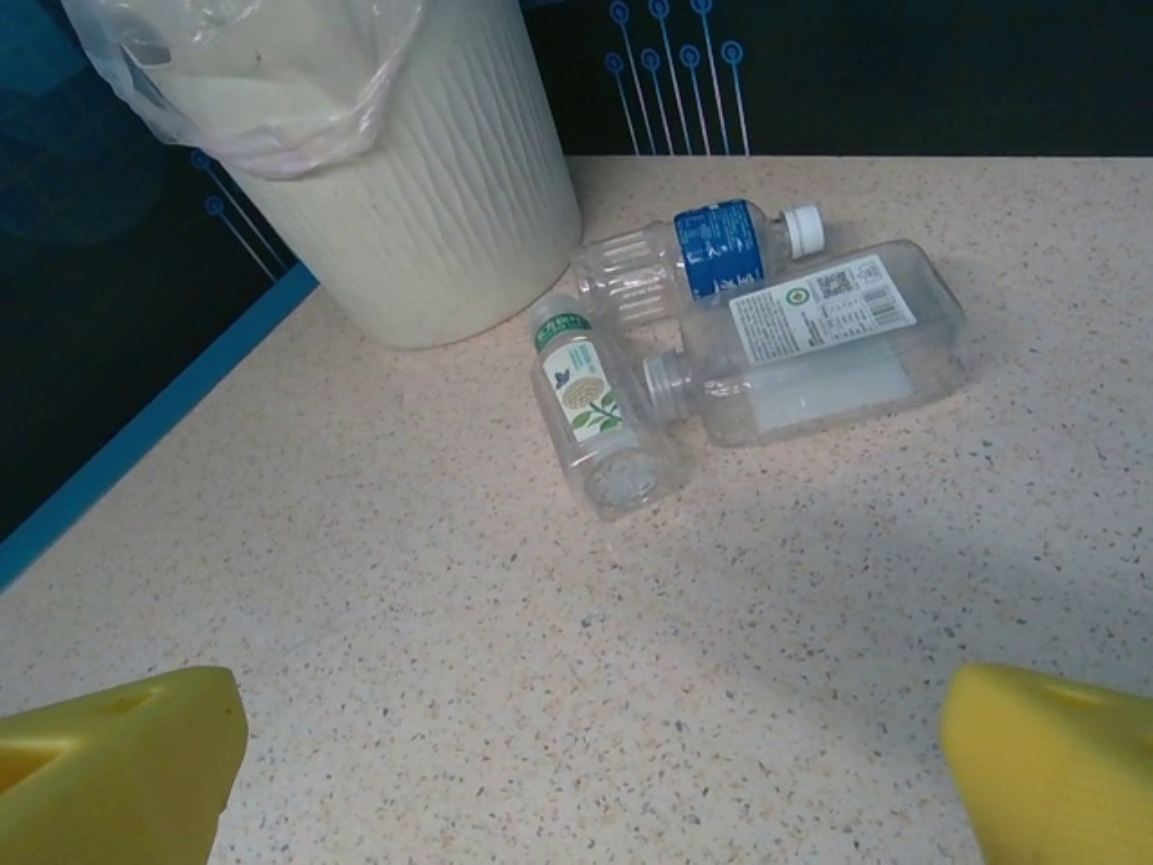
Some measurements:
Q: How much is the distance from the bottle at (851, 341) to the white cap at (806, 229)?
A: 11.8 centimeters.
Q: open gripper how much for the bottle at (851, 341)?
A: 8.4 centimeters.
Q: Please tell me how long the bottle at (851, 341) is.
A: 16.0 centimeters.
Q: Would you say the bottle at (851, 341) or the white cap at (806, 229) is farther from the camera?
A: The white cap.
Q: depth from camera for the blue label
A: 43.6 centimeters.
